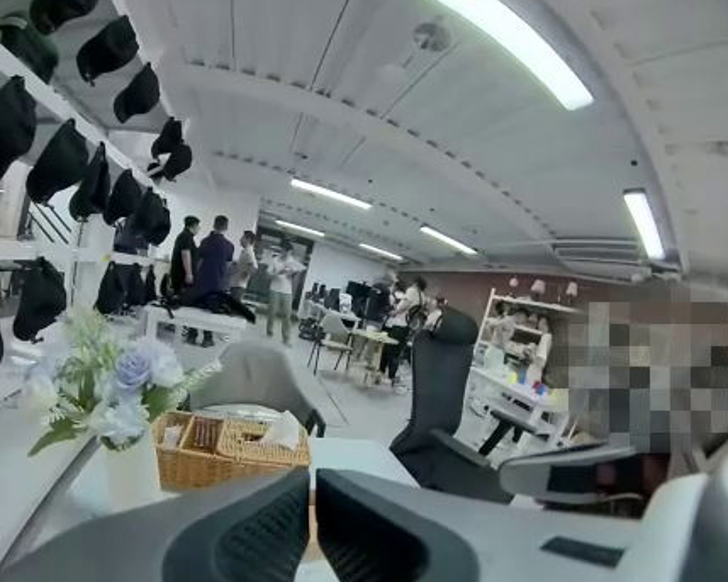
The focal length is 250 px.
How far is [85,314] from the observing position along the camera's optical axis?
18.4cm

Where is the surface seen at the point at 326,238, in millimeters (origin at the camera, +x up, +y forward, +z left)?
(1137, 5503, 772)

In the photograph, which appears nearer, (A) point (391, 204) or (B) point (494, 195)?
(B) point (494, 195)

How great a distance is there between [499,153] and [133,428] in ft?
10.772

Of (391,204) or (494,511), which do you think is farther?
(391,204)

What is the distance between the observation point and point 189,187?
14.014 ft

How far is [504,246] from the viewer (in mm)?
4508

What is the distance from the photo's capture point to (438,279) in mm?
5632

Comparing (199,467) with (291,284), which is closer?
(199,467)

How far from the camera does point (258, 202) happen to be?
4.886 meters

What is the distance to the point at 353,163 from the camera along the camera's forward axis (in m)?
3.549

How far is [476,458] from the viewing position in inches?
28.91

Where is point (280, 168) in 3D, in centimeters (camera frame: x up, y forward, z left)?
(207.4, 403.9, 129.3)

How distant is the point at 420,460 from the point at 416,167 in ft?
10.657

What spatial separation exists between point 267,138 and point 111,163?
287.5 centimetres

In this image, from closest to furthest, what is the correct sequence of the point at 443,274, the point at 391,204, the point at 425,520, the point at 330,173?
the point at 425,520 < the point at 330,173 < the point at 391,204 < the point at 443,274

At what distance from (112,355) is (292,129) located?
3442 millimetres

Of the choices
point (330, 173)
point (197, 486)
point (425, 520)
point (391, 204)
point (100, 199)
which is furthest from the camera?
point (391, 204)

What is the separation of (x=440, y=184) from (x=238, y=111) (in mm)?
2665

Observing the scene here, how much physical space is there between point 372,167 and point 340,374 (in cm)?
293.0

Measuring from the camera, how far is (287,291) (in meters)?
4.279

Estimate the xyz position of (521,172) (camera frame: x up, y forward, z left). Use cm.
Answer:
(134.1, 269.1, -175.3)

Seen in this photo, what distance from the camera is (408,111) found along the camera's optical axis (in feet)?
7.611
